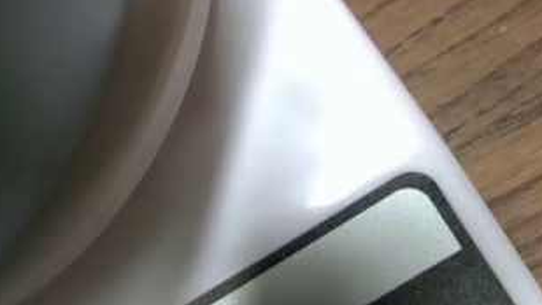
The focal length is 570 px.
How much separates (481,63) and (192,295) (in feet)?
0.24

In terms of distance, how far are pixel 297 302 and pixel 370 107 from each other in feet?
0.11

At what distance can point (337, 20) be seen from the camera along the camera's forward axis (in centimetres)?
10.4

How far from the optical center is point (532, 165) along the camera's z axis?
0.12m

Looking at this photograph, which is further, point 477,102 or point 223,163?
point 477,102

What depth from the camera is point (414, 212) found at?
0.312ft

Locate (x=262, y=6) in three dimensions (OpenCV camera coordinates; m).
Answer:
(-0.002, -0.026, 0.104)

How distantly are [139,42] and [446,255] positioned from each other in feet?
0.20

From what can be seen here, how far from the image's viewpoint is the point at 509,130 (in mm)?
118

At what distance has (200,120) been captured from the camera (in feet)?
0.33

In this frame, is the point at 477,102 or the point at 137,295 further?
the point at 477,102

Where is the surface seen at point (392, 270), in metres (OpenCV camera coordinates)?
(0.020, 0.019, 0.094)

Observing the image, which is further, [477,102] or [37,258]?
[477,102]

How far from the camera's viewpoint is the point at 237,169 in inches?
3.87

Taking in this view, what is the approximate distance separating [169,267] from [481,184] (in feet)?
0.21

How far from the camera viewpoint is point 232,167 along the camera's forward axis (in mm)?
98

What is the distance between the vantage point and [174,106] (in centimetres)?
10.1

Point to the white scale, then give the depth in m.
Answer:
(353, 163), 0.097 m
